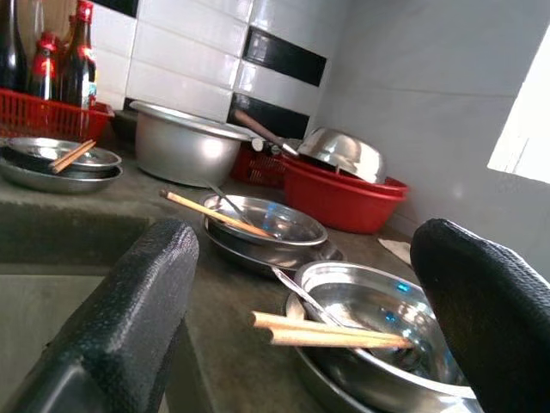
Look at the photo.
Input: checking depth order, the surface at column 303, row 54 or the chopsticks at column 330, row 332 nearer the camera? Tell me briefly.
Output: The chopsticks at column 330, row 332 is closer to the camera.
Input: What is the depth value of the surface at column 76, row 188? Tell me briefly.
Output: 44.6 centimeters or so.
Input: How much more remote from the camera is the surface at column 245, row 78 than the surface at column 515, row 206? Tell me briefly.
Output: Roughly 40.9 centimeters.
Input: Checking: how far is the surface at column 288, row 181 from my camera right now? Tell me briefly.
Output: Its depth is about 70.0 centimeters.
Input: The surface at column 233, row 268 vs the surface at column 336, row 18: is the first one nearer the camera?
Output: yep
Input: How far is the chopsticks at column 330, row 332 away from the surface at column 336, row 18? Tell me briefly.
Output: It's about 110.4 centimeters.
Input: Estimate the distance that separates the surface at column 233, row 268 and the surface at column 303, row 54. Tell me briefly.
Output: Around 87.3 centimeters.
